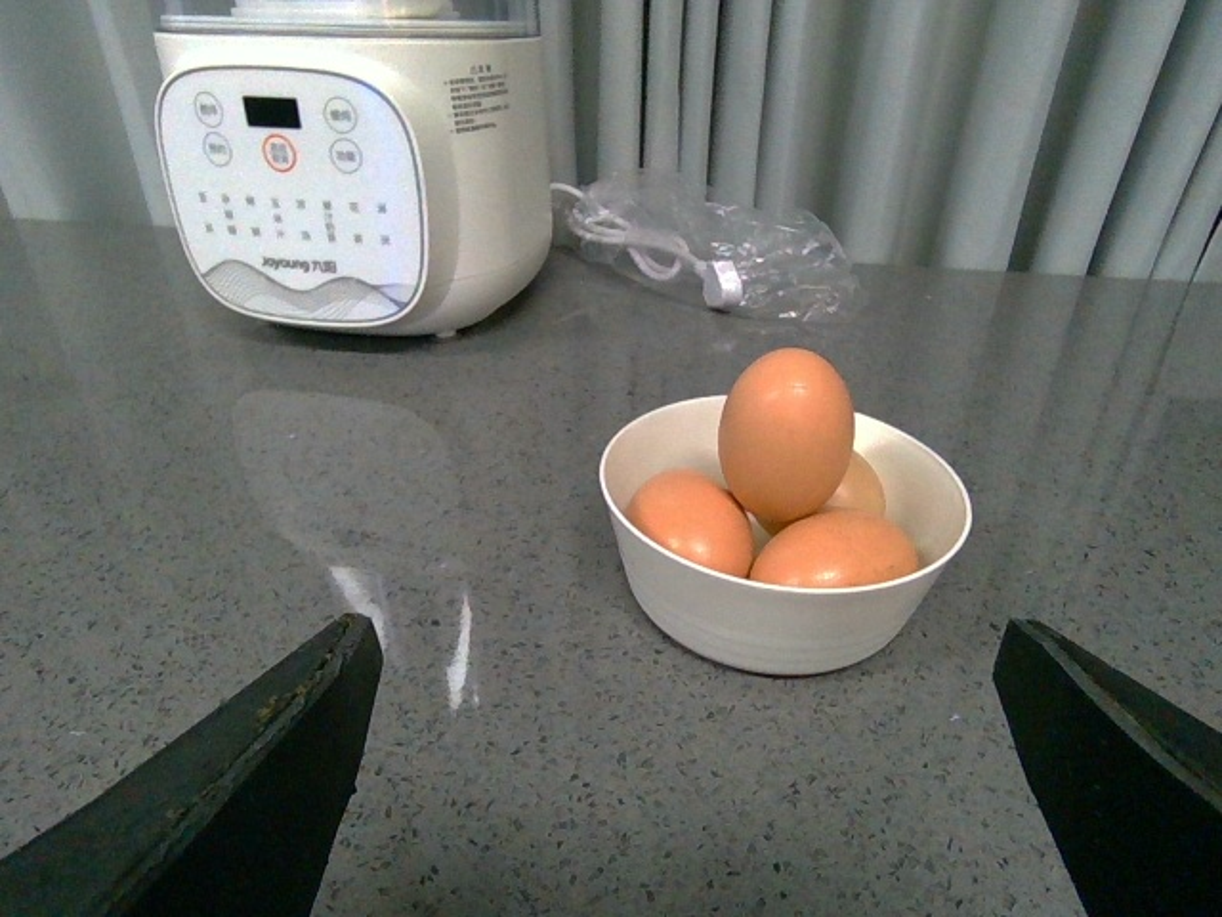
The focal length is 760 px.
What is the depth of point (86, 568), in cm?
27.8
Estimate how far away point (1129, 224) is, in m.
0.621
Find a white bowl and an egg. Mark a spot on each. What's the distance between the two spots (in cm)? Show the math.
White bowl: pixel (749, 625), depth ≈ 21.7 cm
Egg: pixel (680, 507), depth ≈ 24.6 cm
Offset in the image plane ≈ 3.6 cm
Depth offset = 24.6 - 21.7 = 2.9 cm
Distance = √(offset in the image plane² + depth offset²) = √(3.6² + 2.9²) = 4.6 cm
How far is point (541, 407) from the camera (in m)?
0.398
